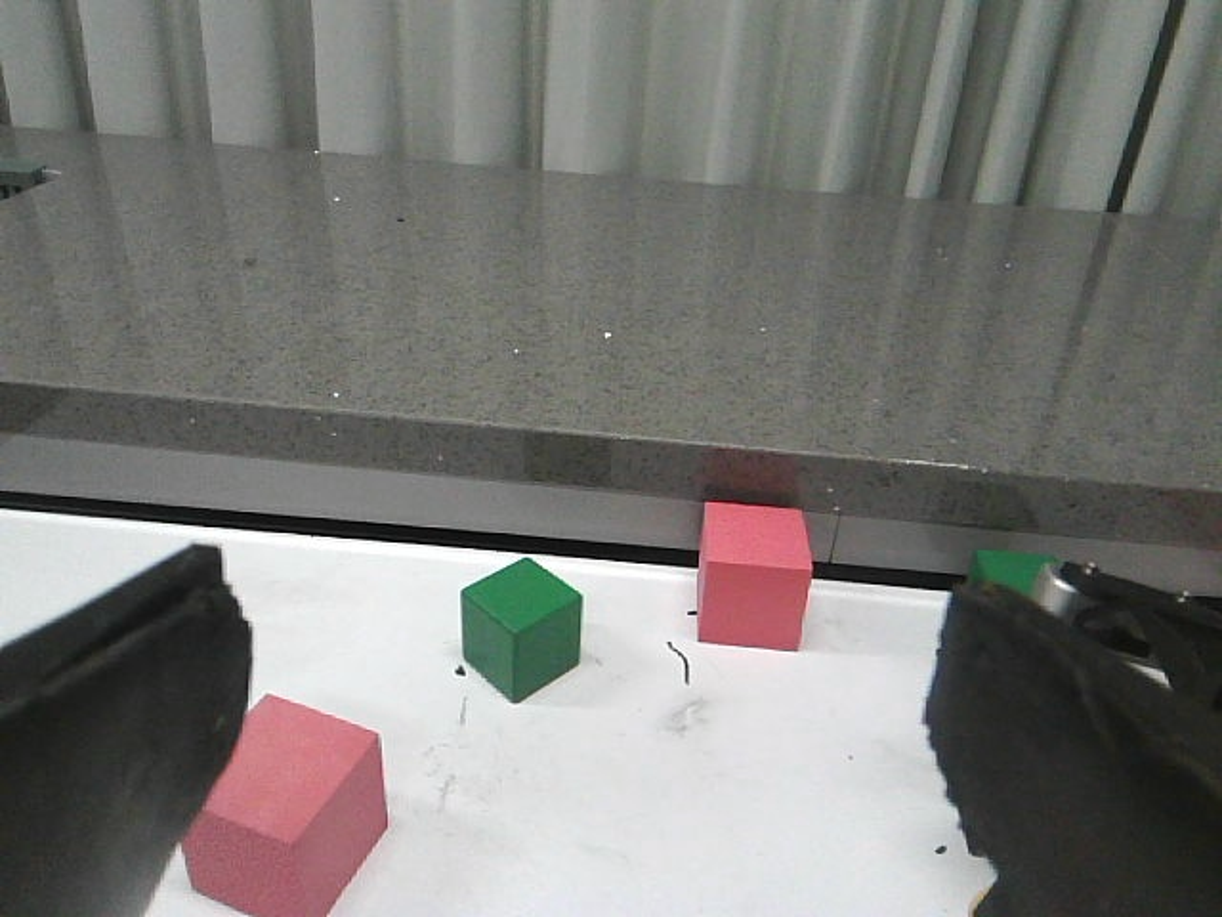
Packing a shelf left to right in the order shown in the photo, does the pink cube seen at 753,583 go in after or before the green cube seen at 520,612? Answer: After.
To stack the pink cube seen at 753,583 on top of the green cube seen at 520,612, which way across the picture must the pink cube seen at 753,583 be moved, right or left? Answer: Left.
